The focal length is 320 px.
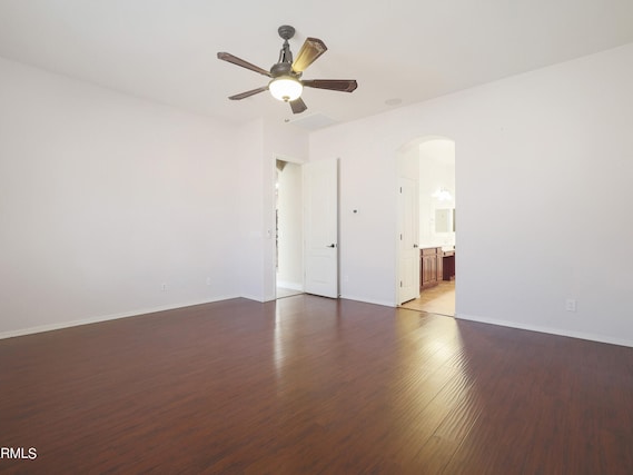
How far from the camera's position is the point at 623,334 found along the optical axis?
3386 mm

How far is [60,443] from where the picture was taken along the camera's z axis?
1.85 meters

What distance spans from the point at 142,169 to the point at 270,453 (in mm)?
4342

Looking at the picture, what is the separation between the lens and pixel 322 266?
19.6ft

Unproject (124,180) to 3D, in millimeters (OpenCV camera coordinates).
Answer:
(-2739, -807, 4519)

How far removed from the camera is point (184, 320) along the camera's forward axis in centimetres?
438

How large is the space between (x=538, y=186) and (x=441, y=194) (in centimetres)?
421

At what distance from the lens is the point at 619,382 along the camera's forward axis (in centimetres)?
260

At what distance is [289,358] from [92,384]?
1.63 metres

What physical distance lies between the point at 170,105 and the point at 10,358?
3.81 m

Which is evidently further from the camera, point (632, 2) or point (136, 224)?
point (136, 224)

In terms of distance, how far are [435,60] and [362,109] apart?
1583mm

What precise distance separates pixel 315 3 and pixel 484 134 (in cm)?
276

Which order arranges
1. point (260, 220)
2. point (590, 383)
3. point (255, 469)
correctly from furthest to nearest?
point (260, 220)
point (590, 383)
point (255, 469)

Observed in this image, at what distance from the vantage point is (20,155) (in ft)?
12.1

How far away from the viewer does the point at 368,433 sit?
1953 millimetres

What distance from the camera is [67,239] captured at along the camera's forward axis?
4.01 meters

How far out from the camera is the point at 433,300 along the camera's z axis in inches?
220

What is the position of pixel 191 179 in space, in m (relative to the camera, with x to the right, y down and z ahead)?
(-2.07, -0.96, 5.29)

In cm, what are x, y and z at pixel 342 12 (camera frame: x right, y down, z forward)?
(22, -199, 284)

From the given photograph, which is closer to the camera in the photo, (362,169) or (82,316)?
(82,316)

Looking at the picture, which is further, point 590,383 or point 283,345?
point 283,345

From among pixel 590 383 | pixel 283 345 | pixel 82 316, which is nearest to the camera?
pixel 590 383
